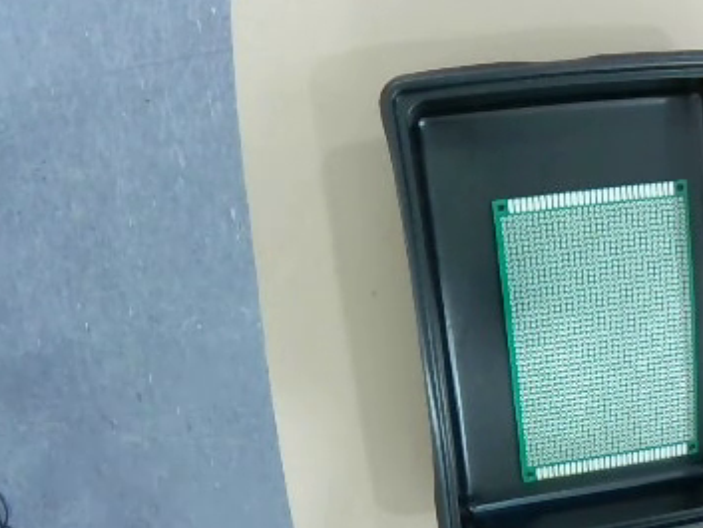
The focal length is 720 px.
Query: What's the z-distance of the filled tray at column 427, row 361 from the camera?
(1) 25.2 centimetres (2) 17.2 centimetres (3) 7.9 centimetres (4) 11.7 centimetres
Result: (1)
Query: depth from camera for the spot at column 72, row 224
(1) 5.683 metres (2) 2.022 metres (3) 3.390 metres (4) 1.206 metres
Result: (4)
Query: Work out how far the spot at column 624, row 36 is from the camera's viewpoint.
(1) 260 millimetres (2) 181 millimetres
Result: (1)
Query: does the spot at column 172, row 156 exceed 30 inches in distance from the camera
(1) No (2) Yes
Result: (2)
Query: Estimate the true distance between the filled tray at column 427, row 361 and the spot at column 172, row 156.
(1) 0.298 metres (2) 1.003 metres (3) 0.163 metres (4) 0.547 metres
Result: (2)
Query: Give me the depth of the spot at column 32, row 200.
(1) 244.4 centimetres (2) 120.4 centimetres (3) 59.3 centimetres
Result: (2)
